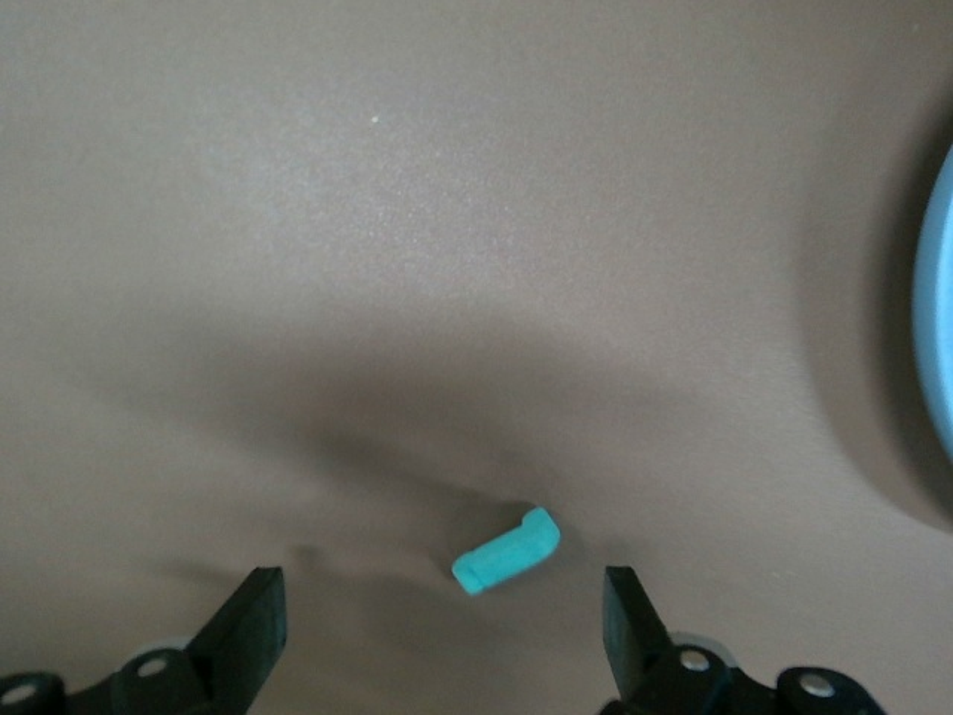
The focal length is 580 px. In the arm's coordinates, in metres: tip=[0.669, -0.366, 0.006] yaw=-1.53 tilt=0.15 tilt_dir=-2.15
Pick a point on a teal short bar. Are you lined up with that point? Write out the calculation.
Teal short bar: at (507, 553)
Where the gripper would land: (442, 559)
Gap right in the image ≈ 0.018 m
Gap up in the image ≈ 0.007 m
Image right, in the arm's axes = (cos(yaw), sin(yaw)) = (cos(-1.53), sin(-1.53)) = (0.041, -0.999)
Image up, in the arm's axes = (-sin(yaw), cos(yaw)) = (0.999, 0.041)
Move = gap right · image right + gap up · image up = 0.018 · (0.041, -0.999) + 0.007 · (0.999, 0.041) = (0.008, -0.018) m
Target = tip + move = (0.669, -0.366) + (0.008, -0.018) = (0.677, -0.384) m
Length of the move = √(0.008² + (-0.018)²) = 0.01970 m
Lined up (within 0.02 m)? 0.01970 < 0.02, so yes
